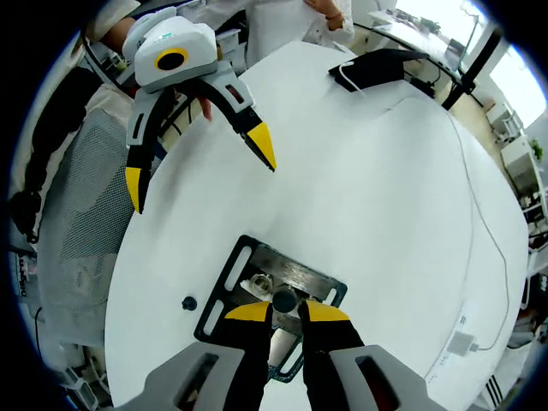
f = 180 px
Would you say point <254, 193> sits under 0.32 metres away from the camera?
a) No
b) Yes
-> b
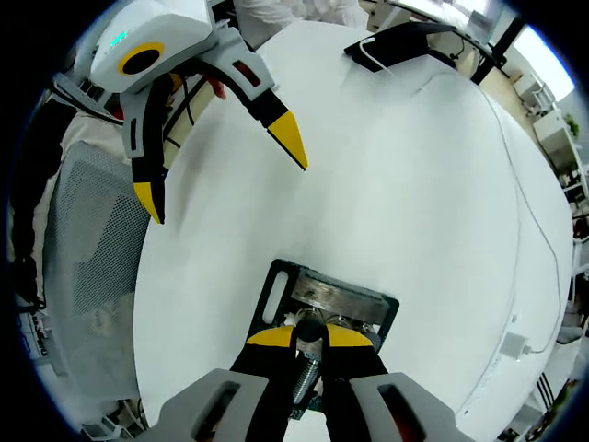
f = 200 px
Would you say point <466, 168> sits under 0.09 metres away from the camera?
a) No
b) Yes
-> a
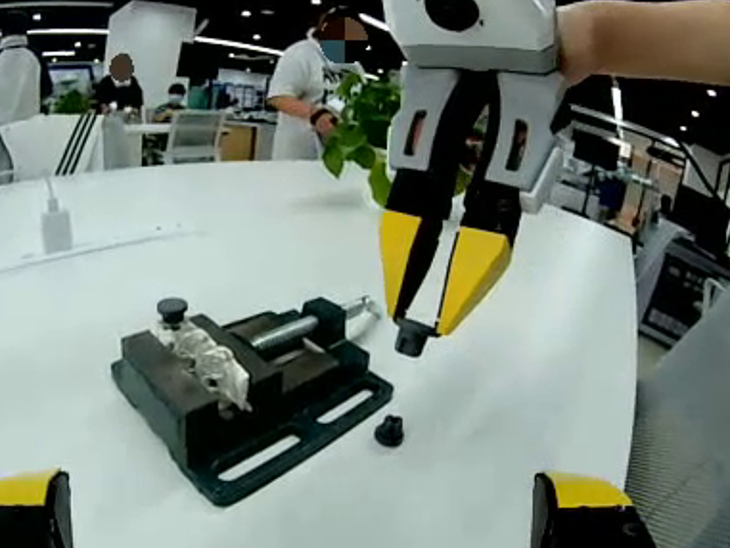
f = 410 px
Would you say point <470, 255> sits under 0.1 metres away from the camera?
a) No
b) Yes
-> a
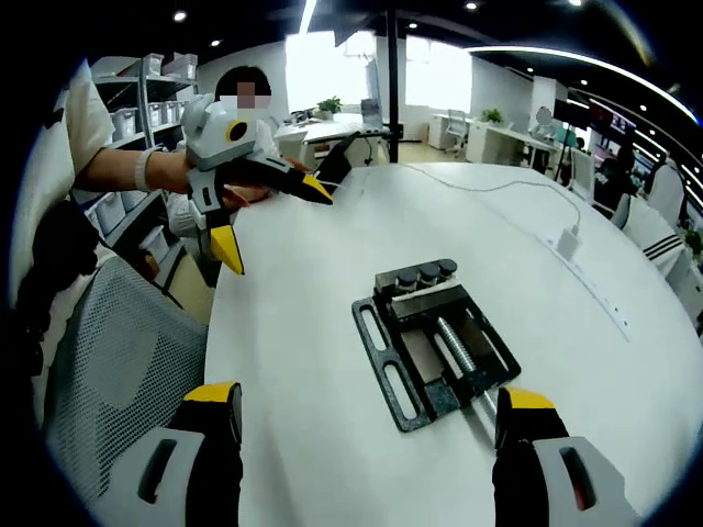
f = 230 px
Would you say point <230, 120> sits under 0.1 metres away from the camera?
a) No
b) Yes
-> a
